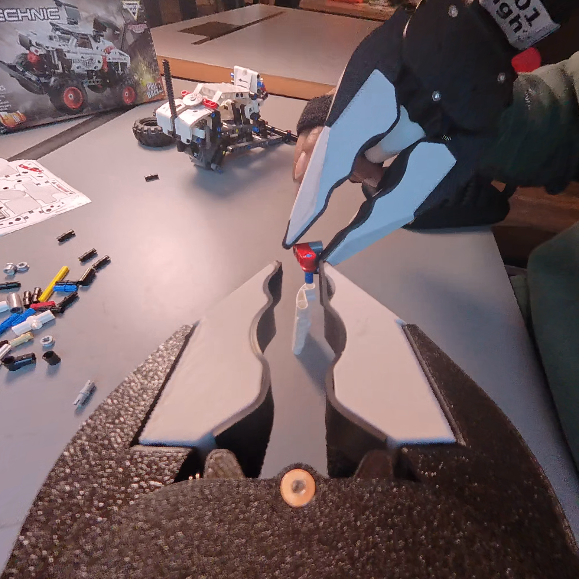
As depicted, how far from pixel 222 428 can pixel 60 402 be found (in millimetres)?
192

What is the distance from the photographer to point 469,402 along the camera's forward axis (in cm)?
6.9

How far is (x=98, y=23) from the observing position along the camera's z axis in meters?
0.466

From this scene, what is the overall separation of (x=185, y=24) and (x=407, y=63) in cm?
108.4

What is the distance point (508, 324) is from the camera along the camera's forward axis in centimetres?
25.8

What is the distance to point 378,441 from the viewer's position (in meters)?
0.063

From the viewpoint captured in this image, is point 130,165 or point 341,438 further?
point 130,165

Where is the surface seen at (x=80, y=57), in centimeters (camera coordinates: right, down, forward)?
(-30.3, -33.7, 46.9)

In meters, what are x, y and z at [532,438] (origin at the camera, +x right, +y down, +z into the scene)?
(0.166, 0.102, 0.190)

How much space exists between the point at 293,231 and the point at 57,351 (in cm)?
19.5

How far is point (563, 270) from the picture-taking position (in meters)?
0.230

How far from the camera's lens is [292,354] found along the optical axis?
22.9cm

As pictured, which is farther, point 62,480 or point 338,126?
point 338,126

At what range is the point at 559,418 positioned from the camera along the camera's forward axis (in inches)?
7.13

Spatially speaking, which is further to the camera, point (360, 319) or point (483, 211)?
point (483, 211)

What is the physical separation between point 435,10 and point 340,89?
65 millimetres

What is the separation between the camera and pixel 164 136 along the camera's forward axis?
0.445 m
